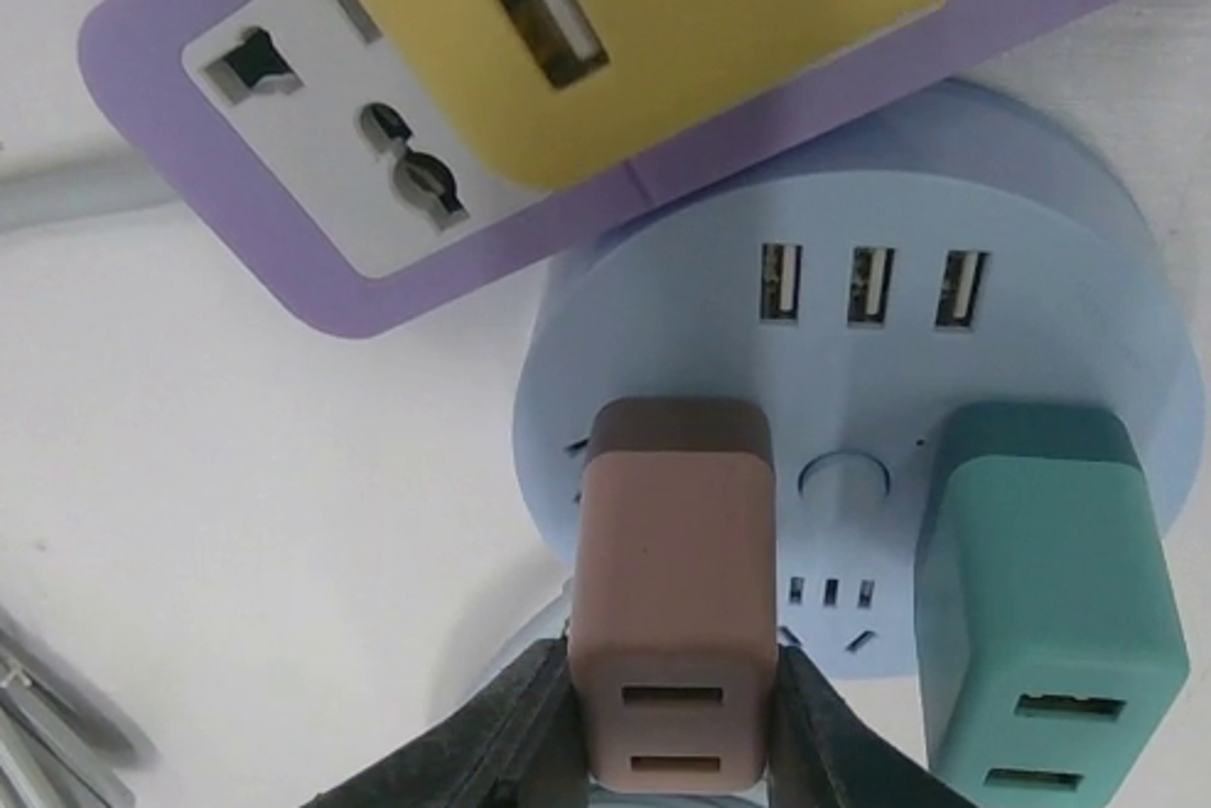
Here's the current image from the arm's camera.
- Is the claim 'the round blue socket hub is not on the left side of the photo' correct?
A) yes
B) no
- A
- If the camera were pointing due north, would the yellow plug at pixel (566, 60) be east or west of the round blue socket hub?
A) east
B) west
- B
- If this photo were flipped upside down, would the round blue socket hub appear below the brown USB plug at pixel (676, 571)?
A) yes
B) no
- A
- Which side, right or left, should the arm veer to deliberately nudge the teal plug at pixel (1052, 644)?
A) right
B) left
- A
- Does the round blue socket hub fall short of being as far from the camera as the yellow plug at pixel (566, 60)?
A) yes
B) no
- B
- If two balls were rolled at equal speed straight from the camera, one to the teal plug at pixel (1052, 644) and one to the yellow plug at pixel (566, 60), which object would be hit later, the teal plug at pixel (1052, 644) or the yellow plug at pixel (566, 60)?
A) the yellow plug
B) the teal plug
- B
